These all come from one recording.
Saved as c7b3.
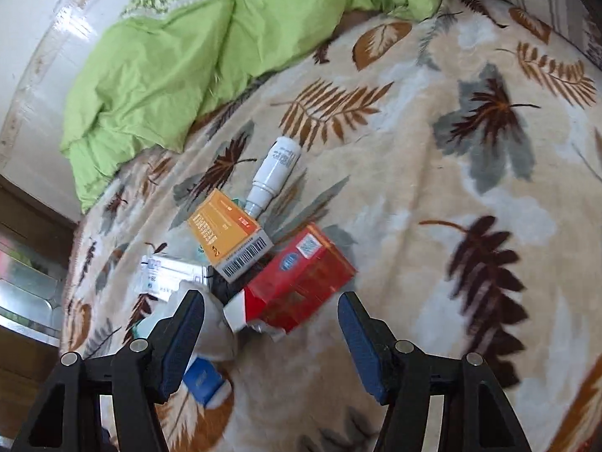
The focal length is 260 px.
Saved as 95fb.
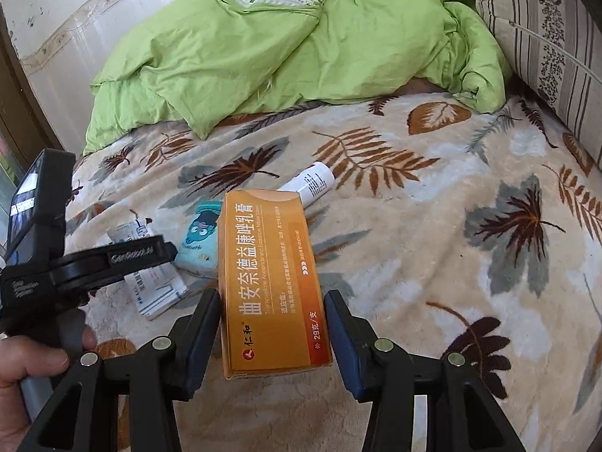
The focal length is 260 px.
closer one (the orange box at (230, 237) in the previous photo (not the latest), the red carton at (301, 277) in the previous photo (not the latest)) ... The red carton.
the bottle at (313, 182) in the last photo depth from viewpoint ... 0.232 m.
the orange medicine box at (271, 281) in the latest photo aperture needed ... 0.047 m.
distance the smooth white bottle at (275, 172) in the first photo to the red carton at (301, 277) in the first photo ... 0.128 m.
